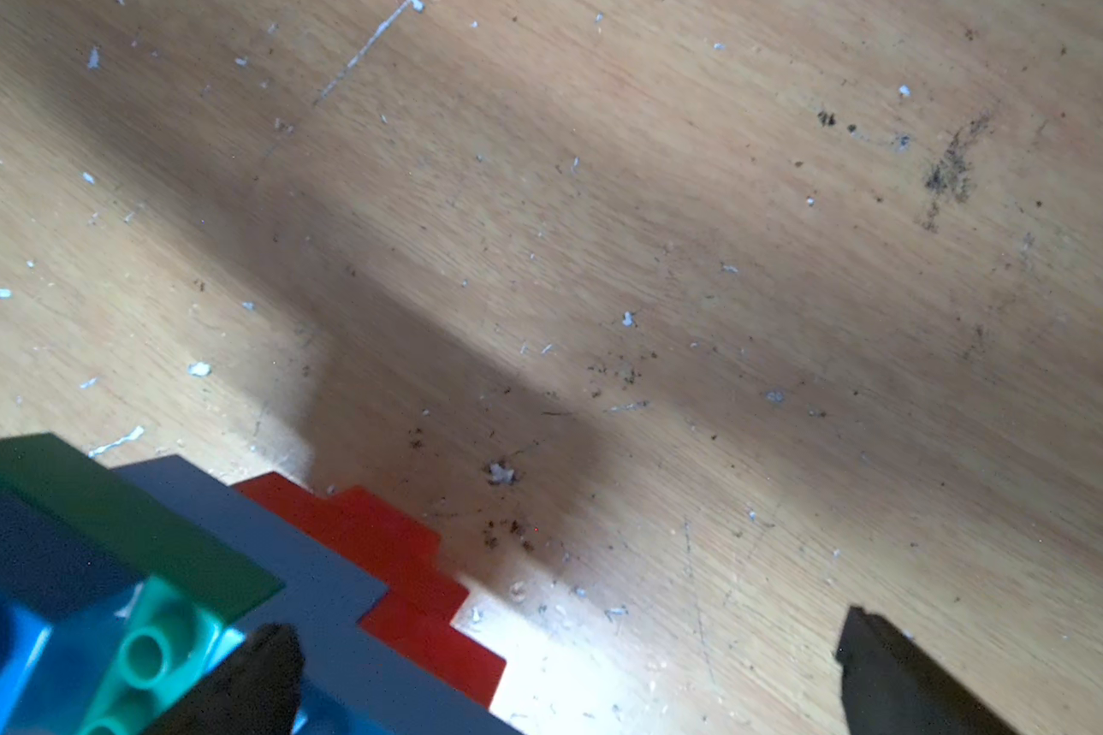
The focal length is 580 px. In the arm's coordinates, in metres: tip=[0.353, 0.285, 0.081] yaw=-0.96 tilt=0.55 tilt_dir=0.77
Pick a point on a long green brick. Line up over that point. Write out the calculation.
Long green brick: at (213, 569)
Where the gripper would land: (580, 535)
Gap right in the image ≈ -0.060 m
Gap up in the image ≈ 0.010 m, after correcting for the viewing angle (in raw pixels, the point is below the landing spot)
Image right, in the arm's axes = (cos(yaw), sin(yaw)) = (cos(-0.96), sin(-0.96)) = (0.574, -0.819)
Image up, in the arm's axes = (-sin(yaw), cos(yaw)) = (0.819, 0.574)
Move = gap right × image right + gap up × image up = -0.060 × (0.574, -0.819) + 0.010 × (0.819, 0.574) = (-0.026, 0.055) m
Goal = tip + move = (0.353, 0.285) + (-0.026, 0.055) = (0.327, 0.340) m
Distance to move = √((-0.026)² + 0.055²) = 0.061 m
Lined up before moving (within 0.02 m)? 0.061 ≥ 0.02, so no
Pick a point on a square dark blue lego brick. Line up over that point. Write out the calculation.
Square dark blue lego brick: at (25, 594)
Where the gripper would land: (580, 535)
Gap right in the image ≈ -0.074 m
Gap up in the image ≈ 0.013 m, after correcting for the viewing angle (in raw pixels, the point is below the landing spot)
Image right, in the arm's axes = (cos(yaw), sin(yaw)) = (cos(-0.96), sin(-0.96)) = (0.574, -0.819)
Image up, in the arm's axes = (-sin(yaw), cos(yaw)) = (0.819, 0.574)
Move = gap right × image right + gap up × image up = -0.074 × (0.574, -0.819) + 0.013 × (0.819, 0.574) = (-0.032, 0.068) m
Goal = tip + move = (0.353, 0.285) + (-0.032, 0.068) = (0.321, 0.353) m
Distance to move = √((-0.032)² + 0.068²) = 0.075 m
Lined up before moving (within 0.02 m)? 0.075 ≥ 0.02, so no
